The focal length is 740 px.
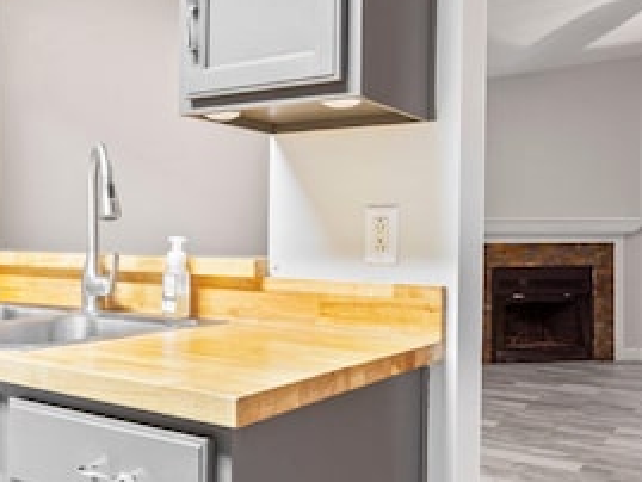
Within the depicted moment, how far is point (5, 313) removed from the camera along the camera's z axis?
6.65 ft

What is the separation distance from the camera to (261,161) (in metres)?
4.24

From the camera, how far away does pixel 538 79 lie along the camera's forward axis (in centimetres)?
747

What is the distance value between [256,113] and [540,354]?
19.9ft

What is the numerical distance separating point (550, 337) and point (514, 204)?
138 centimetres

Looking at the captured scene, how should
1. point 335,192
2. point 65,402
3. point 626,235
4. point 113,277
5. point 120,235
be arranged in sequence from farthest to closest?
point 626,235
point 120,235
point 113,277
point 335,192
point 65,402

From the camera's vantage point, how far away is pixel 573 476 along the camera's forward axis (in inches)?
140

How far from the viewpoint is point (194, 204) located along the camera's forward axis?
3.85 meters

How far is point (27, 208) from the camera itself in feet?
9.32

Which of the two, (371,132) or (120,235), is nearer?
(371,132)

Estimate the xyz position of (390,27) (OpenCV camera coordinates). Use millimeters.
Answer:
(112, -357, 1255)

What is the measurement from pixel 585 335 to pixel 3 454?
6.62 meters

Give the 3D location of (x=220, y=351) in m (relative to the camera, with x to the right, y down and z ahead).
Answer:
(-0.17, 0.19, 1.24)

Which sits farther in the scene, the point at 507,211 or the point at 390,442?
the point at 507,211

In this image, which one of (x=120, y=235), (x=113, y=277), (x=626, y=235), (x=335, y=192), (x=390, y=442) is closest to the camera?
(x=390, y=442)

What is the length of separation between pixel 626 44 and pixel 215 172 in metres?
4.34

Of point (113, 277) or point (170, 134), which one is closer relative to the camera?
point (113, 277)

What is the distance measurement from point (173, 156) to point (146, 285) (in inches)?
76.5

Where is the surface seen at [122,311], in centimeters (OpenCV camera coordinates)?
(-51, 18, 187)

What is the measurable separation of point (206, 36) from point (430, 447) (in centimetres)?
86

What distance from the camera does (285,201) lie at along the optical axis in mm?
1640

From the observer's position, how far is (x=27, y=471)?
1102mm

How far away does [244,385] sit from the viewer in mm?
958
